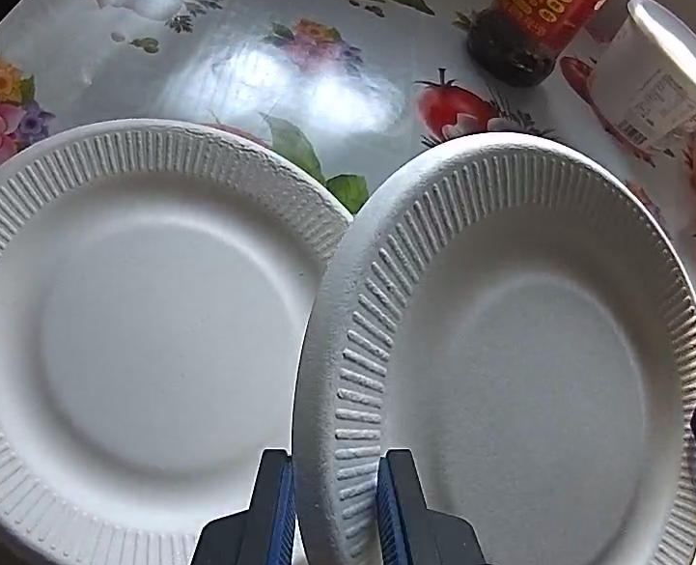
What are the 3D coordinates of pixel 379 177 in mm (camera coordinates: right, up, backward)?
(16, 51, -286)

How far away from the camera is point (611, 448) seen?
0.174 m

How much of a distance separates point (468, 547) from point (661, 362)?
0.138 m

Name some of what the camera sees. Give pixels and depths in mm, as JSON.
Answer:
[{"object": "white foam plate", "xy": [513, 365], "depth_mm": 161}]

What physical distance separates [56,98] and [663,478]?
0.944 ft

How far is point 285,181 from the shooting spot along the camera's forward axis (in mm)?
240

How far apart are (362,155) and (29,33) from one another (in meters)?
0.171

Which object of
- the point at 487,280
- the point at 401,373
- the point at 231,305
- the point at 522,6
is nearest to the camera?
the point at 401,373

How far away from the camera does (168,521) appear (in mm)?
168

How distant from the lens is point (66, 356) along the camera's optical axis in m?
0.180

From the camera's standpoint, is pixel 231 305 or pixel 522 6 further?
pixel 522 6

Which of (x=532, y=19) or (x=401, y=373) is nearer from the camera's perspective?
(x=401, y=373)

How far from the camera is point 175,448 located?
0.183m

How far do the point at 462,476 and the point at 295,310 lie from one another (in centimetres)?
10.3

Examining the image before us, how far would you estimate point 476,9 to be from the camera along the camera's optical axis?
1.434ft

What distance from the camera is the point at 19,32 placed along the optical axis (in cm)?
21.9

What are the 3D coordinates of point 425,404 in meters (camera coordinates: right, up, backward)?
(0.019, -0.030, -0.143)

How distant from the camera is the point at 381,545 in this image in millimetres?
107
